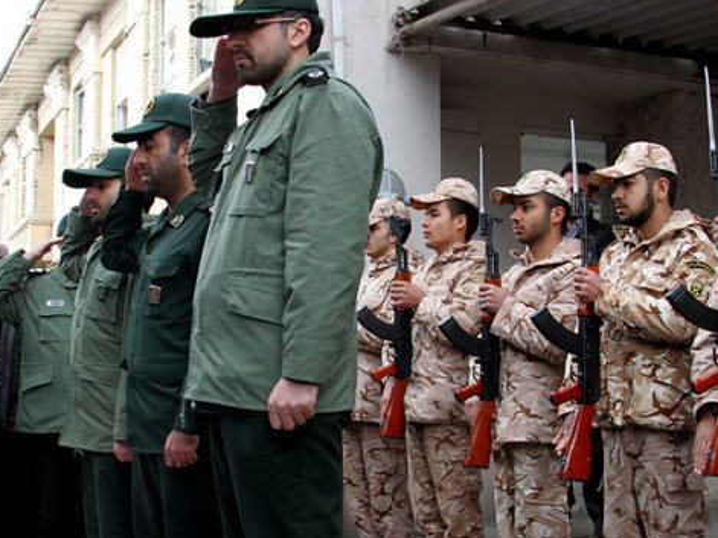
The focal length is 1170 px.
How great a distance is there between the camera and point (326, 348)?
314cm

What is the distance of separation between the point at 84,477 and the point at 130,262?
112cm

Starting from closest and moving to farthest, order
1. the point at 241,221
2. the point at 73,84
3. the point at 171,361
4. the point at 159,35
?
1. the point at 241,221
2. the point at 171,361
3. the point at 159,35
4. the point at 73,84

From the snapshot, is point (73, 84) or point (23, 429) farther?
point (73, 84)

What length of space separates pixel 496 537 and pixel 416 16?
12.7 feet

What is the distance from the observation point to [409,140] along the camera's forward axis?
896 cm

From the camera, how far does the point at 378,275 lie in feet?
22.2

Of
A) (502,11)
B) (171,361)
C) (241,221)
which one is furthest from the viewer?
(502,11)

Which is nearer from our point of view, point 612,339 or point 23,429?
point 612,339

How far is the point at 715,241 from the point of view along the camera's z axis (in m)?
4.82

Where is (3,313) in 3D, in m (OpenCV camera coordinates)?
(-2.15, 0.27, 6.96)

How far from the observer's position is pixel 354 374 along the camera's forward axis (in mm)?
3278

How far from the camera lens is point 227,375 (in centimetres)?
320

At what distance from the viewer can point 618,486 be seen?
4.71 meters

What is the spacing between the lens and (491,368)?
555 cm

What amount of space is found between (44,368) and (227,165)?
3632 millimetres

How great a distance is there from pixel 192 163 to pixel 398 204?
282 cm

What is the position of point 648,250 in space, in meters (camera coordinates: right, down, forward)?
(1.18, -0.07, 4.83)

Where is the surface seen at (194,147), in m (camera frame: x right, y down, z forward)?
(-0.58, -0.43, 4.14)

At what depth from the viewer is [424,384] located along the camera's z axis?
586 cm

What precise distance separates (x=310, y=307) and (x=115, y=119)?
1560 centimetres

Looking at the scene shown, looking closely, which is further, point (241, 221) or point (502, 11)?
point (502, 11)

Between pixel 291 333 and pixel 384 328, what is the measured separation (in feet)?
9.91
